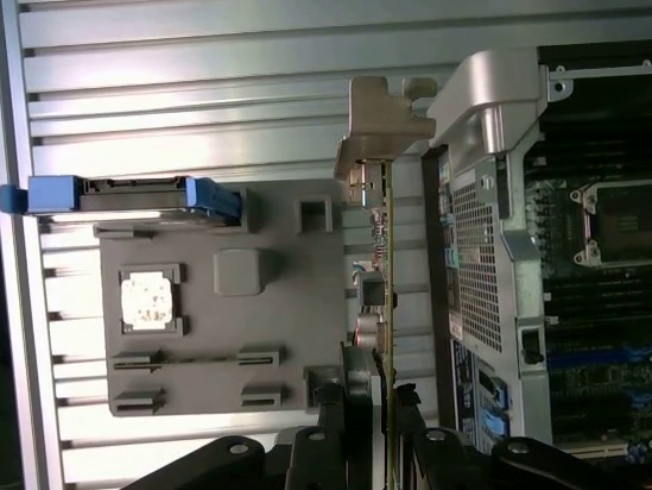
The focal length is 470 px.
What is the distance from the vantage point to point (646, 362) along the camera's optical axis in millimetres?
403

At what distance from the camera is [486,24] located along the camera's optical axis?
42.4 cm

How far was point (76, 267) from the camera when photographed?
17.10 inches

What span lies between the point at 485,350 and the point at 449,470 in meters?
0.243

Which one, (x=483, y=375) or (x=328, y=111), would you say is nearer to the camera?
(x=483, y=375)

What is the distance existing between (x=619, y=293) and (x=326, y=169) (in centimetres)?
28.5

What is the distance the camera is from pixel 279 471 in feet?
0.323

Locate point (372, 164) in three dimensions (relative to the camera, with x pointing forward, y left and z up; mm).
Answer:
(148, -15, 25)

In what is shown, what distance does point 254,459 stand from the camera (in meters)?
0.096

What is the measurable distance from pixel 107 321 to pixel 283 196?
194 millimetres

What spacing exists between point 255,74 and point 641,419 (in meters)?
0.469

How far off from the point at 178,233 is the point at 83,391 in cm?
17.3

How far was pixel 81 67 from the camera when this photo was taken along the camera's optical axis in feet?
1.431

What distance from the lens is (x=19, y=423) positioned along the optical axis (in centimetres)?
43.7

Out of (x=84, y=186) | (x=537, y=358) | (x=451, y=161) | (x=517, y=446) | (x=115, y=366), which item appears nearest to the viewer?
(x=517, y=446)

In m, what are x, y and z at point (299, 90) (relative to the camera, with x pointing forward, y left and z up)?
(0.430, 0.023, 0.140)

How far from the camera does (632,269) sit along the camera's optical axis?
15.86 inches

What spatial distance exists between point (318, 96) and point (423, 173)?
4.64 inches

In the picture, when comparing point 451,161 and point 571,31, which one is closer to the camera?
point 451,161

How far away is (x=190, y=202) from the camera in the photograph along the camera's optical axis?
0.266 meters

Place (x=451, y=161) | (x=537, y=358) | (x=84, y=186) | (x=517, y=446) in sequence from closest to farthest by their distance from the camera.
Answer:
(x=517, y=446) → (x=537, y=358) → (x=84, y=186) → (x=451, y=161)

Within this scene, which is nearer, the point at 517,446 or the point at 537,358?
the point at 517,446

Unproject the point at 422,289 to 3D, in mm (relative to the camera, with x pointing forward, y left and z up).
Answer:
(425, -88, -41)
